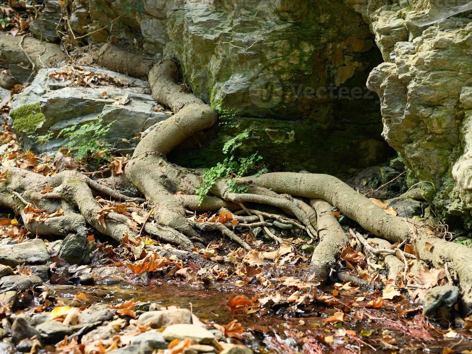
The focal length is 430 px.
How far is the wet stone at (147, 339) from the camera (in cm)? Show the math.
Edge pixels: (134, 336), (168, 344)
Real size ≈ 20.6 cm
Size in pixels = √((168 - 134)² + (344 - 336)²) = 35 px
Depth = focal length · real size / size in pixels = 430 · 20.6 / 35 = 253.1 cm
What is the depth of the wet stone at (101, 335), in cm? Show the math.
Edge pixels: (80, 340), (115, 330)
Real size ≈ 23.2 cm
Size in pixels = √((115 - 80)² + (340 - 330)²) = 36 px
Depth = focal length · real size / size in pixels = 430 · 23.2 / 36 = 277.1 cm
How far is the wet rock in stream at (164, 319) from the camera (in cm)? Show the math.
Edge pixels: (137, 321), (191, 315)
Real size ≈ 36.8 cm
Size in pixels = √((191 - 137)² + (321 - 315)²) = 54 px
Depth = focal length · real size / size in pixels = 430 · 36.8 / 54 = 293.0 cm
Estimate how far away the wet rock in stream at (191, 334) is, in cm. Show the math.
Edge pixels: (162, 332), (214, 336)
Real size ≈ 32.2 cm
Size in pixels = √((214 - 162)² + (336 - 332)²) = 52 px
Depth = focal length · real size / size in pixels = 430 · 32.2 / 52 = 266.3 cm
